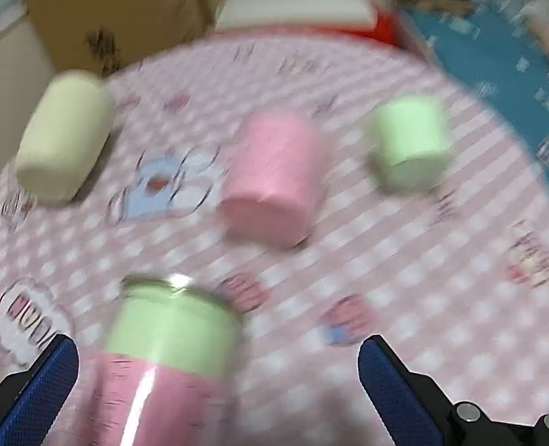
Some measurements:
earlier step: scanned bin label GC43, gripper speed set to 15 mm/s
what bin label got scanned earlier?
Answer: GC43
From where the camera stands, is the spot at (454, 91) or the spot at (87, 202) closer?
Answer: The spot at (87, 202)
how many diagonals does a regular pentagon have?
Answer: a regular pentagon has five diagonals.
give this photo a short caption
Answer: pastel cups on a checked surface
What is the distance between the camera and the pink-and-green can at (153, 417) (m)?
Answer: 0.110m
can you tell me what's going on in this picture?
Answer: a dark gripper is reaching over a checked, cartoon-patterned surface with pastel cup-like objects in pink, green and a pale cream shade.
